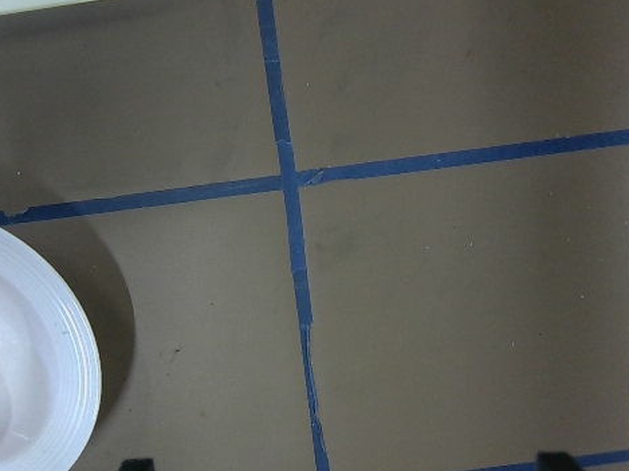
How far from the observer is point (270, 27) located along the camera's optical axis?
390 millimetres

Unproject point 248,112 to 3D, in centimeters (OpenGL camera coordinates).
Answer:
(-4.2, 7.9, -40.1)

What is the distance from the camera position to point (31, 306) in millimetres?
405

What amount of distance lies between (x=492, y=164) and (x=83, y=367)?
30.1 cm

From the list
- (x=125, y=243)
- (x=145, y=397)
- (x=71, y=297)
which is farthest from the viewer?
(x=145, y=397)

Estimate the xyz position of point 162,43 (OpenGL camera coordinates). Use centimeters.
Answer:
(-9.5, 12.0, -38.9)

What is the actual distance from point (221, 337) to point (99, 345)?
86 mm

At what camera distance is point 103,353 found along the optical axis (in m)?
0.434

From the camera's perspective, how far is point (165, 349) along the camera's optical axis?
1.427 feet

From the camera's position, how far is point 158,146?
1.322ft

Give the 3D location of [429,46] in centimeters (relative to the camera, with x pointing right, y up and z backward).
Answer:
(7.2, 11.9, -39.7)

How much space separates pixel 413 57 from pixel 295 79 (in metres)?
0.076

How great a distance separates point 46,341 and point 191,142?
0.542ft

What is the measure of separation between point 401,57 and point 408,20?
0.072 feet

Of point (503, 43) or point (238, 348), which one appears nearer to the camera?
point (503, 43)

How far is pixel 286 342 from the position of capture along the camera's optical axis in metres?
0.438

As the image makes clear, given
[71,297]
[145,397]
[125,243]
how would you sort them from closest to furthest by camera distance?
1. [71,297]
2. [125,243]
3. [145,397]

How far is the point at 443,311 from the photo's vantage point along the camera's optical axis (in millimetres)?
439

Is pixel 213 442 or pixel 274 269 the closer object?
pixel 274 269

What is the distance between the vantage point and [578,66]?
40.5 cm

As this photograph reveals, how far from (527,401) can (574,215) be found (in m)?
0.140

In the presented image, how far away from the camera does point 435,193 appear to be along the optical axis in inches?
16.51
